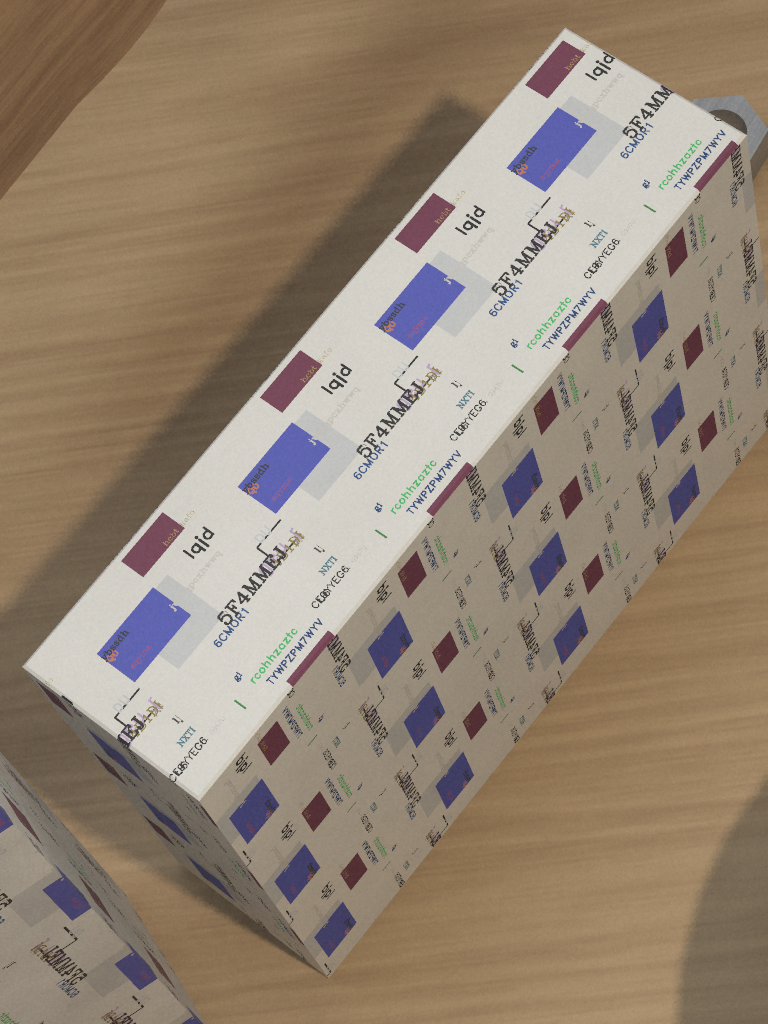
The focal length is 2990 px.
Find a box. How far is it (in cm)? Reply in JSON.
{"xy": [432, 503], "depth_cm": 71.6}
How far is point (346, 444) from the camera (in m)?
0.726
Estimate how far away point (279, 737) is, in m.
0.714
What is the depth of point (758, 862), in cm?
83.5
